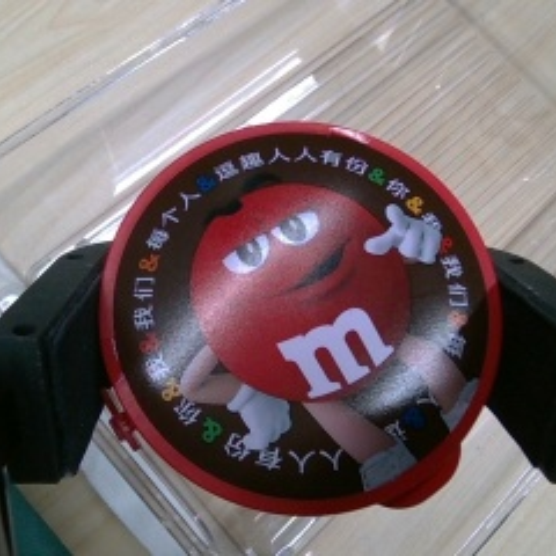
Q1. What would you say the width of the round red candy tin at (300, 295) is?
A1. 56 mm.

